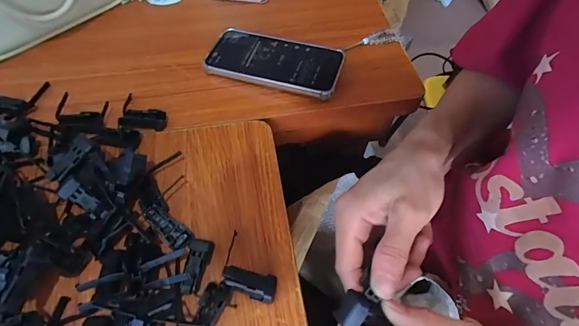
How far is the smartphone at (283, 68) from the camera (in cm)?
44.7
